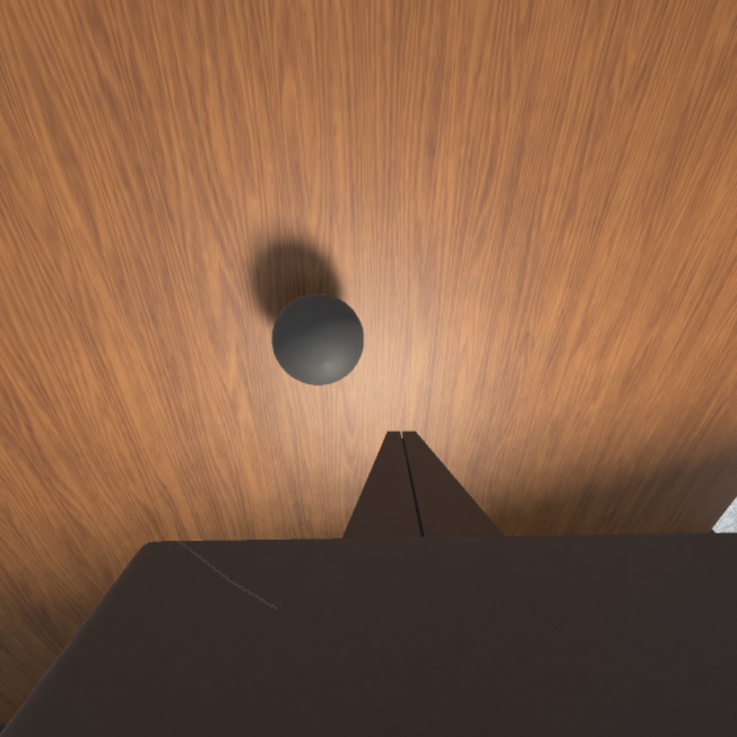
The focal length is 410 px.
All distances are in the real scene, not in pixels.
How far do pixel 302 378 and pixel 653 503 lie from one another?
650mm

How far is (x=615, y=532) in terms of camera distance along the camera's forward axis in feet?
2.189

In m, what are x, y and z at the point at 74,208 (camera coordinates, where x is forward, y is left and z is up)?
(0.245, 0.177, 0.096)

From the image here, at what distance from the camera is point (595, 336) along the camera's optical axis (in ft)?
1.354

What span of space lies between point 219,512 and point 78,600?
18.8 cm

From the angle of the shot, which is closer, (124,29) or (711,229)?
(124,29)

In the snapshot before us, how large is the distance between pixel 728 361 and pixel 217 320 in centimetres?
57.9

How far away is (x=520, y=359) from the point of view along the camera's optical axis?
405mm

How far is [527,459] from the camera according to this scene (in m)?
0.498

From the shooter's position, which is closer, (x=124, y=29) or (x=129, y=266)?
(x=124, y=29)

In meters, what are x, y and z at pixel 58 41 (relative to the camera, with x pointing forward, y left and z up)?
(0.206, 0.157, 0.165)

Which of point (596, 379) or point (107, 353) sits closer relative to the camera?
point (107, 353)

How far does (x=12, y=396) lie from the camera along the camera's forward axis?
0.298 metres

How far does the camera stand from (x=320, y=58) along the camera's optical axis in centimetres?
23.6

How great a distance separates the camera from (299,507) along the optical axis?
441 mm

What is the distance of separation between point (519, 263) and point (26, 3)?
1.112ft

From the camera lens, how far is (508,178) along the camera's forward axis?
0.302m

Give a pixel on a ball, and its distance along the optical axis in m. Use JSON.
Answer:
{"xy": [317, 338], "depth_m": 0.264}
